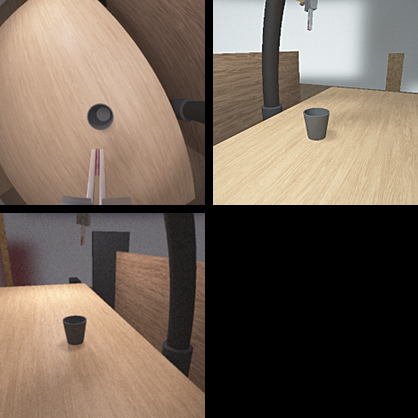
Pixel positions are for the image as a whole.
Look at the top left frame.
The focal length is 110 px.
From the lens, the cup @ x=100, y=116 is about 40.4 centimetres away.
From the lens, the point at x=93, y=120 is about 36.6 centimetres away.
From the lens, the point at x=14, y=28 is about 48.2 centimetres away.
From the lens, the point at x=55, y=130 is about 43.2 centimetres away.
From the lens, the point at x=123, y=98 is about 39.7 centimetres away.
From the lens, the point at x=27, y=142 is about 45.5 centimetres away.
